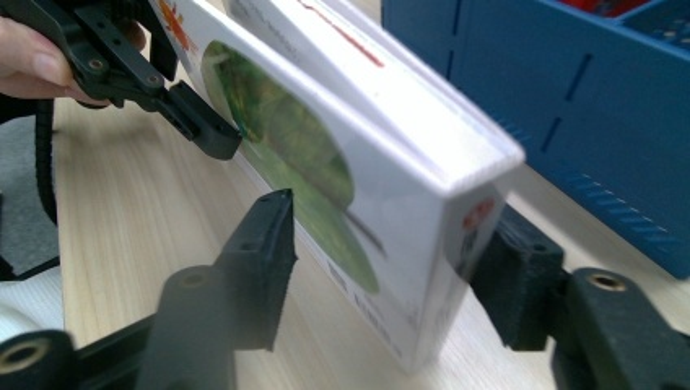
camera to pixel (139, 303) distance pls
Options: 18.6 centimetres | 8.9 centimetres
18.6 centimetres

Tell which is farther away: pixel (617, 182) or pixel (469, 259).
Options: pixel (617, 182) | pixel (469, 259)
pixel (617, 182)

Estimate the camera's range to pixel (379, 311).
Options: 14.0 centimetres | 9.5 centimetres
14.0 centimetres

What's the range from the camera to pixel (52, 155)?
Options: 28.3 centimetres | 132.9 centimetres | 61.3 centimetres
28.3 centimetres

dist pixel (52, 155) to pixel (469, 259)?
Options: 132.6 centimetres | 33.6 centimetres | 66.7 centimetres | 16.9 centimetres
33.6 centimetres

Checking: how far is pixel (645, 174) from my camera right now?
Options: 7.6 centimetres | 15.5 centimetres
15.5 centimetres

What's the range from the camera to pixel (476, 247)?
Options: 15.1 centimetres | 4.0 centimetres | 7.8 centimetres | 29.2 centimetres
7.8 centimetres

